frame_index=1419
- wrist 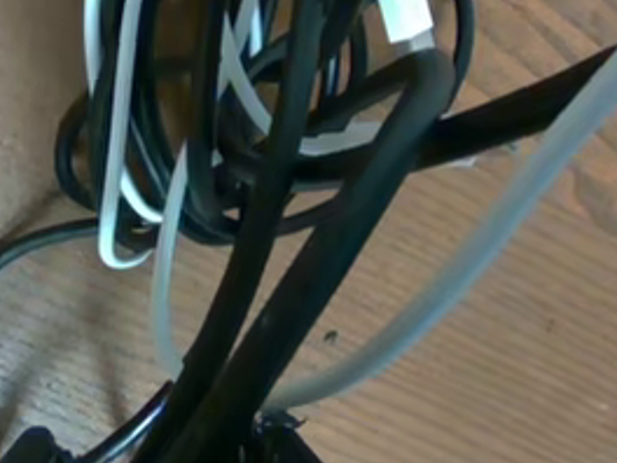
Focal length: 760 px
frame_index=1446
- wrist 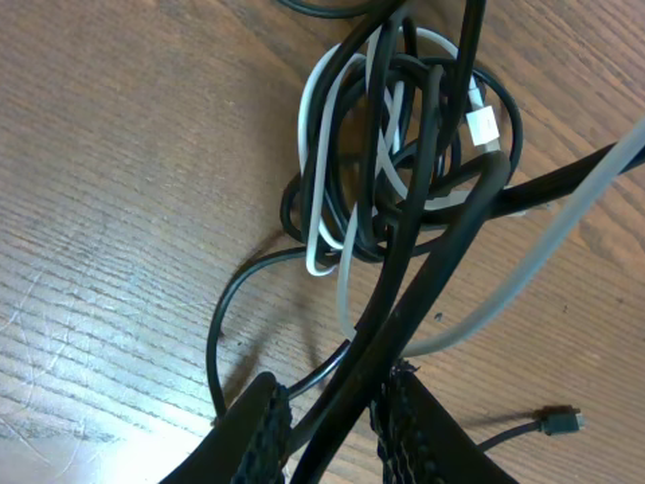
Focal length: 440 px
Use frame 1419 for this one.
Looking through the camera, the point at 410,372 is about 25 centimetres away.
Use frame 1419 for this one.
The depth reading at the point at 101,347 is 21 centimetres.
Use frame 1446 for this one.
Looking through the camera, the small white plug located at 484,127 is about 20 centimetres away.
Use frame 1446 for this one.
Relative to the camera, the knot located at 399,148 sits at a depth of 19 centimetres.
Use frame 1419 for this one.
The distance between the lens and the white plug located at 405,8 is 21 centimetres.
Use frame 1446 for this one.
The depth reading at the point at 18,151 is 18 centimetres.
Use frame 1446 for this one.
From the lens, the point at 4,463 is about 20 centimetres away.
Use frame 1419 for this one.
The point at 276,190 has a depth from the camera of 12 centimetres.
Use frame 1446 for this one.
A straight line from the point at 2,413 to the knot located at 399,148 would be 21 centimetres long.
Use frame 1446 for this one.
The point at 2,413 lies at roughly 19 centimetres from the camera.
